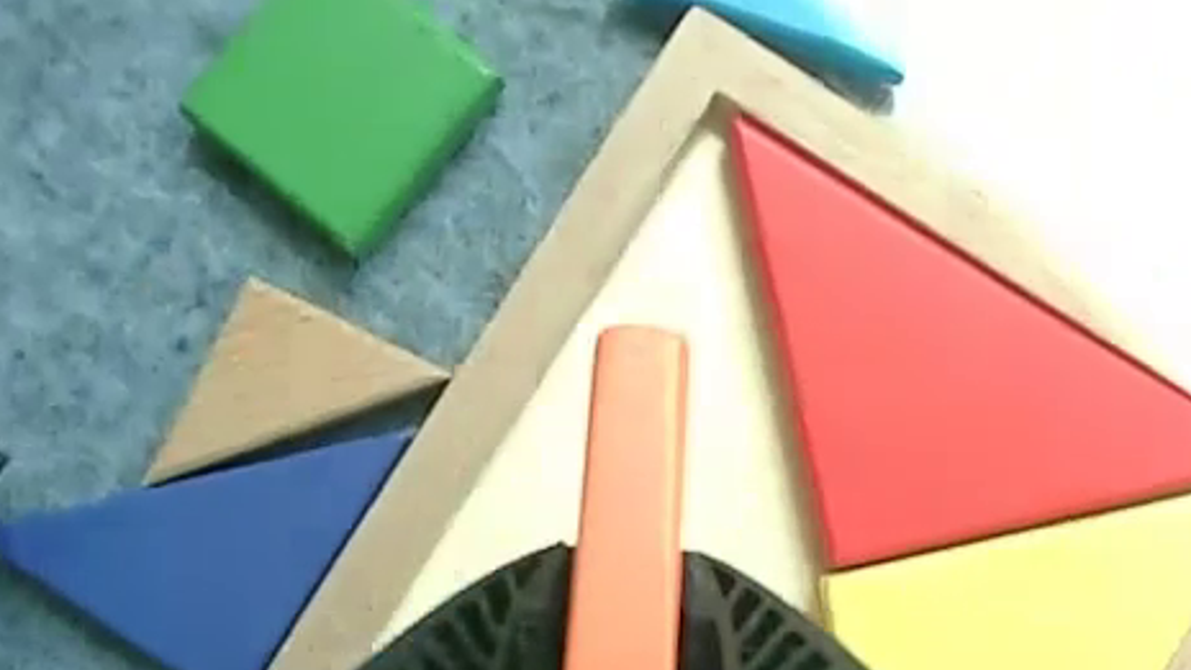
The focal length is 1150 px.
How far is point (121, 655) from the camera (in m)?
0.18
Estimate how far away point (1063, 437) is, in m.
0.17
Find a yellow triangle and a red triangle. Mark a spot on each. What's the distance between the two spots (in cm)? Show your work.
Yellow triangle: at (1045, 635), depth ≈ 16.9 cm
Red triangle: at (943, 378), depth ≈ 17.1 cm
Offset in the image plane ≈ 4.0 cm
Depth offset = 17.1 - 16.9 = 0.2 cm
Total distance = √(offset in the image plane² + depth offset²) = √(4.0² + 0.2²) = 4.0 cm
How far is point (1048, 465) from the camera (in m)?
0.17
